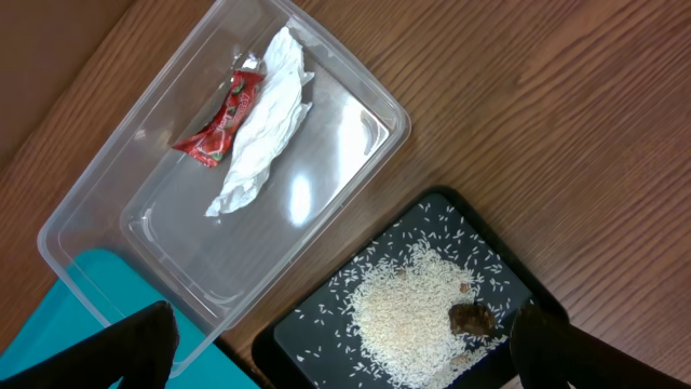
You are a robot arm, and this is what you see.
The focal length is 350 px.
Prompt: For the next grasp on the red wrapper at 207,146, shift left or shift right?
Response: With respect to the fingers, the red wrapper at 207,146 is located on the left.

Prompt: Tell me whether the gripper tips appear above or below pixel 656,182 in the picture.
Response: The gripper tips appear below pixel 656,182 in the picture.

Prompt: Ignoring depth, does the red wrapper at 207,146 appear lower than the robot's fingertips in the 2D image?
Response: No.

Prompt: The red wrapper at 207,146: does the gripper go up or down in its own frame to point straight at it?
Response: In gripper coordinates, pointing straight at the red wrapper at 207,146 requires the gripper to move down.

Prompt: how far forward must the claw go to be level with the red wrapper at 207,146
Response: In the gripper's forward direction, the gap from the tips to the red wrapper at 207,146 measures 28.7 cm.

